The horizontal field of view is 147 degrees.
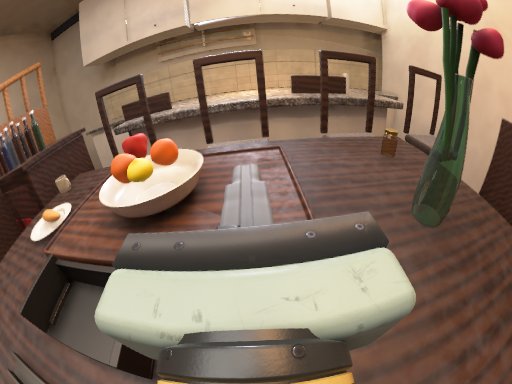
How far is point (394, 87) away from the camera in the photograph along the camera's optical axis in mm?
1941

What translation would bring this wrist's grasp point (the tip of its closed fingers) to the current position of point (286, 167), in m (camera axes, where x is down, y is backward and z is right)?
(-0.072, -0.525, 0.114)

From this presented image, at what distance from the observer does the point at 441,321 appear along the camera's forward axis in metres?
0.191

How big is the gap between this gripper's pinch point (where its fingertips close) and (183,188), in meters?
0.373

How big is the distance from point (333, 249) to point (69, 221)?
86.1 centimetres

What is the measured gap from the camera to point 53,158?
30.75 inches

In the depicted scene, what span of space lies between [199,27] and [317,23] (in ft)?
5.070

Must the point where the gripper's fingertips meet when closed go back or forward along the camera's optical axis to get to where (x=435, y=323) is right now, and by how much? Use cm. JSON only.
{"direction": "forward", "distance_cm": 3.0}

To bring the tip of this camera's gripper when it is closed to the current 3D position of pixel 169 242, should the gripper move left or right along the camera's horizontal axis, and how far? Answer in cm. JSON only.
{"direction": "left", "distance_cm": 2.7}

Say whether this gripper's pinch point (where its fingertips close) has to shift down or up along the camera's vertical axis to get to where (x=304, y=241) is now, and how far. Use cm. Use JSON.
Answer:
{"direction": "down", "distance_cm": 3.1}

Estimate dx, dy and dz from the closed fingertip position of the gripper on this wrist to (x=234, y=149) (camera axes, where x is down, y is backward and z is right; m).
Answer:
(-0.186, -0.758, -0.094)

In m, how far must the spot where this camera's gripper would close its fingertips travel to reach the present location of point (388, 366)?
0.343

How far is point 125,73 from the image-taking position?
7.268ft

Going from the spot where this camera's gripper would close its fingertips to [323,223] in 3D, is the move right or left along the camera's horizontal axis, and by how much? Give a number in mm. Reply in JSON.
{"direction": "right", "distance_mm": 34}

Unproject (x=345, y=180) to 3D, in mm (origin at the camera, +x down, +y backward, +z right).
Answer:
(-38, -609, 293)

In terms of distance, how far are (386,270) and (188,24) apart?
272.0 centimetres

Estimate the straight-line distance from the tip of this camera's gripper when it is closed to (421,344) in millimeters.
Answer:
382

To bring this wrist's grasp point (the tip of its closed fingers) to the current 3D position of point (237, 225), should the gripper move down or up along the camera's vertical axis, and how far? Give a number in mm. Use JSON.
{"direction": "down", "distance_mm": 29}

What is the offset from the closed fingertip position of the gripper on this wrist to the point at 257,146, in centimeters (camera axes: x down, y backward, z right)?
(-20.1, -76.3, 1.4)

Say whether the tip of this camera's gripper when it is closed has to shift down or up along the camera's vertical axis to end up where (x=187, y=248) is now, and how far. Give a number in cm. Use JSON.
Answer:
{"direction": "down", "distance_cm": 3.5}
